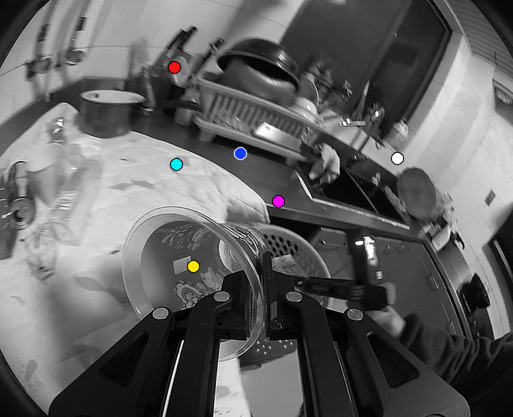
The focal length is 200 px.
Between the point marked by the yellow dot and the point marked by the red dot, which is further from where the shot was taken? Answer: the point marked by the red dot
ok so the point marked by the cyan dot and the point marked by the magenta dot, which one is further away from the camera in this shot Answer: the point marked by the magenta dot
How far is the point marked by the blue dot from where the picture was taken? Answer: 587 mm
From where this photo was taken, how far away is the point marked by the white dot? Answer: 1127 mm
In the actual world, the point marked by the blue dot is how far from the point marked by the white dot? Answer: 1193 mm
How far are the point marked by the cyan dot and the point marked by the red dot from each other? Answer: 424 mm
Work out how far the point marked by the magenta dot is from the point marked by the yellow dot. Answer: 355 mm
